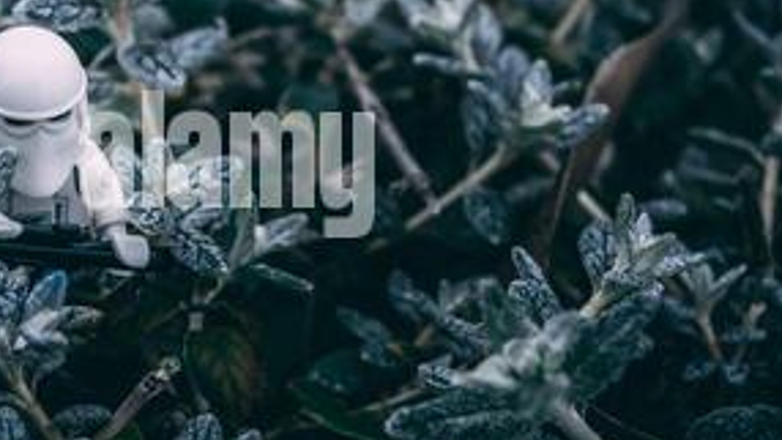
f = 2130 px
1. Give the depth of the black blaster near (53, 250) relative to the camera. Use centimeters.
23.1
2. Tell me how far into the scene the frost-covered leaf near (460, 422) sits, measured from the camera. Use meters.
0.220
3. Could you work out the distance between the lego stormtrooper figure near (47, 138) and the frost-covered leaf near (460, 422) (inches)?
2.1
